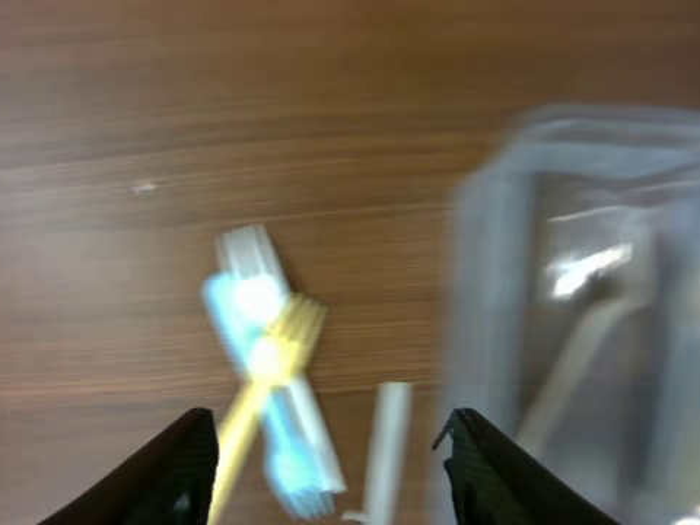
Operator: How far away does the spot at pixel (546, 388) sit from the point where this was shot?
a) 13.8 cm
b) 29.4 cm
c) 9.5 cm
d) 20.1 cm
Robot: b
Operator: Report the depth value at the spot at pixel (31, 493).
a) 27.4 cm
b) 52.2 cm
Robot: a
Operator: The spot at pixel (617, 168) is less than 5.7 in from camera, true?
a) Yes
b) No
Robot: b
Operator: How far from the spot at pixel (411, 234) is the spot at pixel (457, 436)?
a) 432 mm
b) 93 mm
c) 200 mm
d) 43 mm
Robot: c
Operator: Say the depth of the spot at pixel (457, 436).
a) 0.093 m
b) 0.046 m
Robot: a
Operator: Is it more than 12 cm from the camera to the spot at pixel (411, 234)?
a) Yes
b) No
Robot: a
